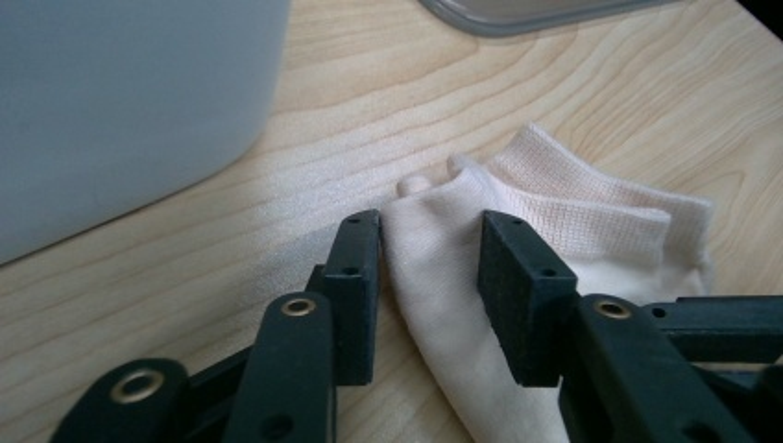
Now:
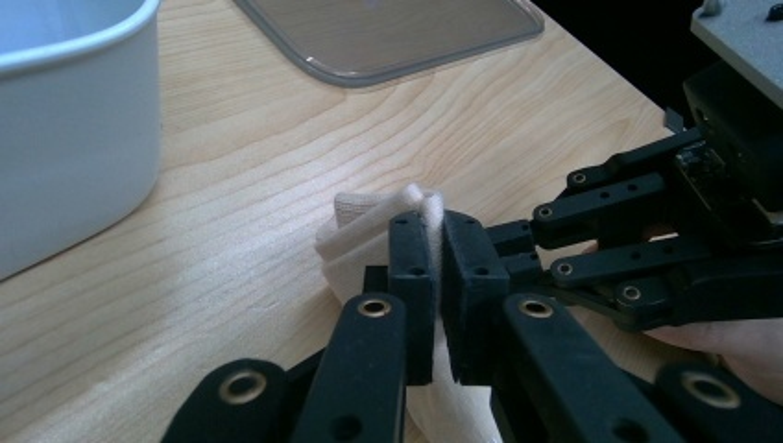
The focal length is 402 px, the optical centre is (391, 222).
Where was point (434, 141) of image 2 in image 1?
[581, 112]
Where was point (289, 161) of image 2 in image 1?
[414, 118]
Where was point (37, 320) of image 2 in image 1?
[119, 288]
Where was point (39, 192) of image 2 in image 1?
[133, 120]
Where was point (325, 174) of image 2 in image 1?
[457, 139]
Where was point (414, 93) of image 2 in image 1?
[556, 51]
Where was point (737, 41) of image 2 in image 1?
out of view
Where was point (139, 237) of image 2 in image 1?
[240, 194]
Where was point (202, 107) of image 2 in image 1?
[316, 42]
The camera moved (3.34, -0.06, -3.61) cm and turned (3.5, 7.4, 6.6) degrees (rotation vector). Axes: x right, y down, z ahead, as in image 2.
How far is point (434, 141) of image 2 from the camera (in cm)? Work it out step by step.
Same point in image 1: (581, 112)
Lens distortion: small
With the camera's turn undone = (581, 112) rotated by (-3.5, -7.4, -6.6) degrees = (507, 126)
Disparity in x = 507 - 434 = 73 px
Pixels from centre = 507 - 391 = 116 px
Depth = (focal length * move right - pixels from centre * move ahead) / disparity = (402 * 3.34 - 116 * (-3.61)) / 73 = (1342.68 - (-418.76)) / 73 = 1761.44 / 73 = 24.1 cm
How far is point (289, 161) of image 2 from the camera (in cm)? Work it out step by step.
Same point in image 1: (414, 118)
Lens distortion: small
With the camera's turn undone = (414, 118) rotated by (-3.5, -7.4, -6.6) degrees = (352, 145)
Disparity in x = 352 - 289 = 63 px
Pixels from centre = 352 - 391 = -39 px
Depth = (focal length * move right - pixels from centre * move ahead) / disparity = (402 * 3.34 - (-39) * (-3.61)) / 63 = (1342.68 - 140.79) / 63 = 1201.89 / 63 = 19.1 cm
